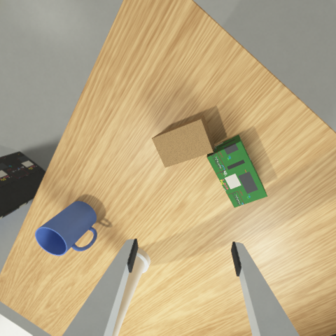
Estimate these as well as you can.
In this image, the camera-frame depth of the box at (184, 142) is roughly 34.6cm.
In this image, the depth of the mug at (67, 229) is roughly 46.9cm.
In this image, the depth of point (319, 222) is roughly 38.2cm.
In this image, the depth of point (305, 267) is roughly 43.3cm.
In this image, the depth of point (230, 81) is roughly 33.3cm.
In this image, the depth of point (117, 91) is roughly 40.2cm.
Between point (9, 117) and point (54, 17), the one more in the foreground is point (54, 17).
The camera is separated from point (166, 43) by 34.1cm.
